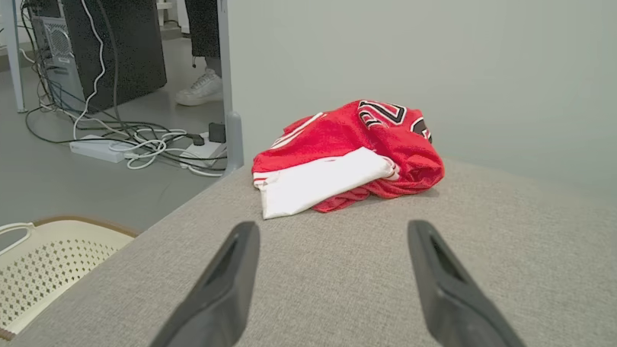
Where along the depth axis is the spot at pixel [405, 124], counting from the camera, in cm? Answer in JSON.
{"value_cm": 41.2}

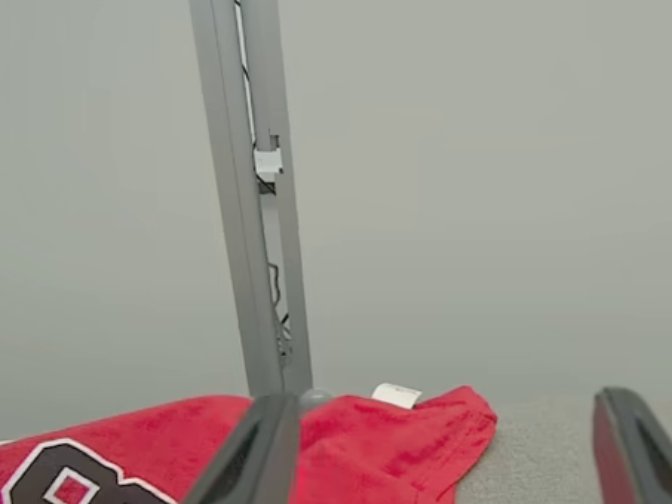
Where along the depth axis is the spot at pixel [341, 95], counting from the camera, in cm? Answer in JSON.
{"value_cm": 66.9}

